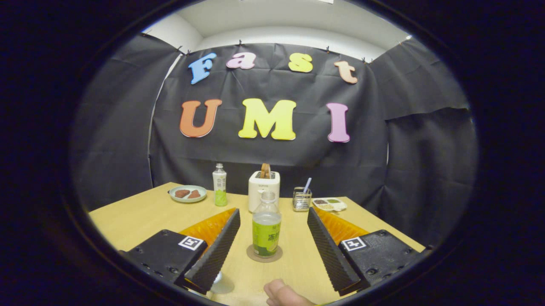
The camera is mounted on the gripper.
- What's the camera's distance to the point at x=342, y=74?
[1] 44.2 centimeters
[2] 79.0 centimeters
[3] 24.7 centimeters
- [2]
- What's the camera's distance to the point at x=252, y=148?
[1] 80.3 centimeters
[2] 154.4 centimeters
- [1]
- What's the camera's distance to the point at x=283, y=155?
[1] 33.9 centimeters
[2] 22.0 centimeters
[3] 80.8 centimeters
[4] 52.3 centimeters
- [3]
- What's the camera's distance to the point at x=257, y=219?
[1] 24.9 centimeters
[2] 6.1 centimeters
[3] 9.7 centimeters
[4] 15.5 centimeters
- [1]
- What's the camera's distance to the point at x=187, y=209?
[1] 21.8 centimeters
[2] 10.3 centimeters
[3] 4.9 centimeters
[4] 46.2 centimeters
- [4]
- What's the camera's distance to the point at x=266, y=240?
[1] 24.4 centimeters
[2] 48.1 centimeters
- [1]
